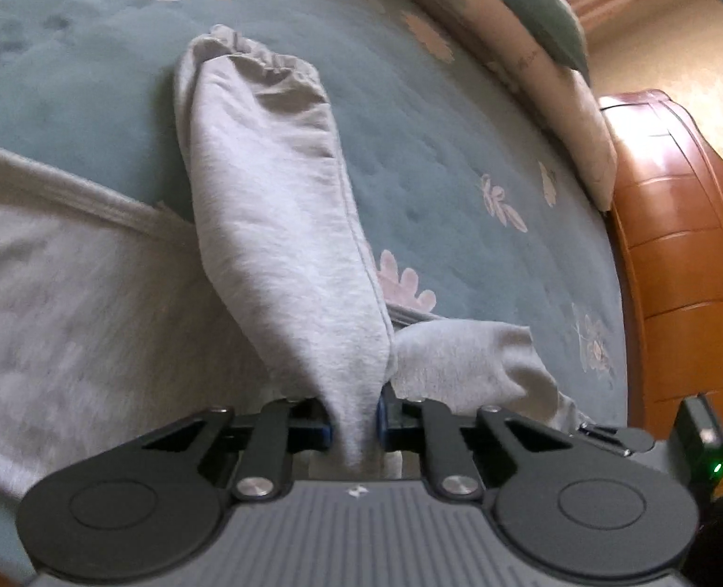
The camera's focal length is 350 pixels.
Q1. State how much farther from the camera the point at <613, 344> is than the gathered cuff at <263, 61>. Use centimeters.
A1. 44.0 centimetres

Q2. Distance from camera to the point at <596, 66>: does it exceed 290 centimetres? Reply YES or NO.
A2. NO

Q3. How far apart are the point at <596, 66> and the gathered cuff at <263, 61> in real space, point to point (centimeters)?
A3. 205.8 centimetres

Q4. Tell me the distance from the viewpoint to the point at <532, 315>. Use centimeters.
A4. 42.2 centimetres

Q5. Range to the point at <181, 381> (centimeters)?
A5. 16.2 centimetres

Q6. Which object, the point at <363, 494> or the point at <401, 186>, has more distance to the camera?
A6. The point at <401, 186>

